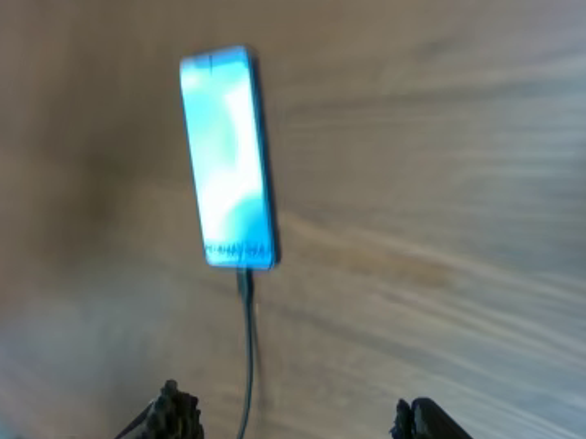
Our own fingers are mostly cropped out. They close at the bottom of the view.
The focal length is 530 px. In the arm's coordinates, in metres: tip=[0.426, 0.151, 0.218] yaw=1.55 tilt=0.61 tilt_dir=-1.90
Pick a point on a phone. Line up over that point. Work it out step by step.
Phone: pixel (217, 74)
Where the gripper would land: (552, 205)
Error right in the picture ≈ -0.233 m
Error up in the picture ≈ 0.070 m
Picture right, in the arm's axes = (cos(yaw), sin(yaw)) = (cos(1.55), sin(1.55)) = (0.021, 1.000)
Picture up, in the arm's axes = (-sin(yaw), cos(yaw)) = (-1.000, 0.021)
Move = error right × picture right + error up × picture up = -0.233 × (0.021, 1.000) + 0.070 × (-1.000, 0.021) = (-0.075, -0.232) m
Goal = tip + move = (0.426, 0.151) + (-0.075, -0.232) = (0.351, -0.081) m
Distance to move = √((-0.075)² + (-0.232)²) = 0.244 m
Already lined up (within 0.02 m)? 0.244 ≥ 0.02, so no
